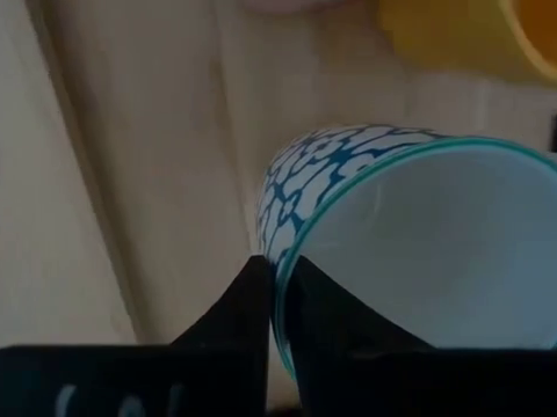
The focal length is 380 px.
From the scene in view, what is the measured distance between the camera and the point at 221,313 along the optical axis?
0.229ft

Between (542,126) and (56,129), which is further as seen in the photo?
(542,126)

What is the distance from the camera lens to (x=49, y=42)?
17.2 centimetres

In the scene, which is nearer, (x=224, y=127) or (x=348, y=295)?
(x=348, y=295)

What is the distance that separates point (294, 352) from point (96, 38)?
0.18m

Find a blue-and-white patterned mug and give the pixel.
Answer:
(419,232)

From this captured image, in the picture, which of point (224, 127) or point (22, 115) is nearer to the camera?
point (22, 115)

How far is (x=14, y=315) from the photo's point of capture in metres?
0.18

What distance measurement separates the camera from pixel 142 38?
184 millimetres

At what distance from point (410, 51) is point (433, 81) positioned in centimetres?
2.9

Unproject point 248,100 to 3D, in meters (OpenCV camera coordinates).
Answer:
(-0.016, -0.058, 0.202)

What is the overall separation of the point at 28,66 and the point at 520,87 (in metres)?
0.26

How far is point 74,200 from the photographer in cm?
17.0

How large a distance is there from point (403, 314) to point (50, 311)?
6.62 inches

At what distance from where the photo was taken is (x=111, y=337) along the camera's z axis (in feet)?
0.63

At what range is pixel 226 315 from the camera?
69 millimetres

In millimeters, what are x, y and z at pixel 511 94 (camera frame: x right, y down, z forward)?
(132, -65, 224)

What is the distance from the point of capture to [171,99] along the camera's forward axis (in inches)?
7.68
